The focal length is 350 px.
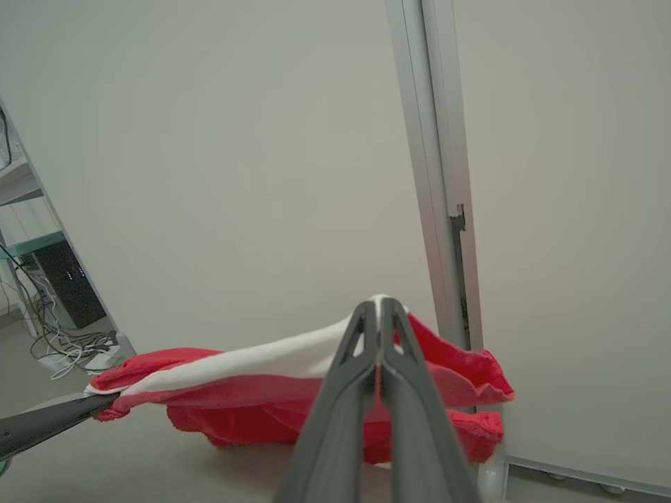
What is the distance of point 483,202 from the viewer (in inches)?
17.91

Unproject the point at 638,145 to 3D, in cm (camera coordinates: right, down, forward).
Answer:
(33.0, -11.7, 34.9)

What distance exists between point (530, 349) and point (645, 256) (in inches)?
7.43

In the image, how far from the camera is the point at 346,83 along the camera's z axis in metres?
0.513

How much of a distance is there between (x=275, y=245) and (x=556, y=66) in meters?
0.504

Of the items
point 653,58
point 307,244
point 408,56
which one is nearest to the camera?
point 653,58

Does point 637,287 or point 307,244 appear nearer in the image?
point 637,287

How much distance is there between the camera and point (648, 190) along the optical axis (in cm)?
35.2

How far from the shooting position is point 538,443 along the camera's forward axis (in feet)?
1.618

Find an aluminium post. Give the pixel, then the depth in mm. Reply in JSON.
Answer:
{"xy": [439, 175], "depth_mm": 480}

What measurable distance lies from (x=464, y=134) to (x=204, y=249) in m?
0.577

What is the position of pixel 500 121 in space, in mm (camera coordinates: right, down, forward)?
(204, -161, 421)

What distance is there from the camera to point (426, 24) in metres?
0.444

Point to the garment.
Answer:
[240,390]

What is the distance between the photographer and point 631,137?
35.1cm

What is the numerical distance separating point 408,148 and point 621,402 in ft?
1.503

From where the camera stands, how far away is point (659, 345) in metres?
0.375

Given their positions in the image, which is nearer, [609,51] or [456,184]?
[609,51]

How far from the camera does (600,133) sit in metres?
0.366
